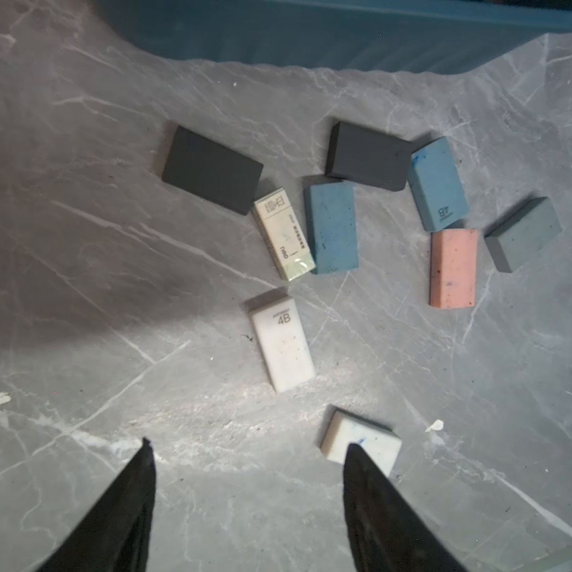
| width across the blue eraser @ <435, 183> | 3 centimeters |
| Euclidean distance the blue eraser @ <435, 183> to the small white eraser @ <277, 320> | 12 centimeters |
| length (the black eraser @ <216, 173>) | 4 centimeters |
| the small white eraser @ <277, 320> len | 4 centimeters |
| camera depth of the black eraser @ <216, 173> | 15 centimeters |
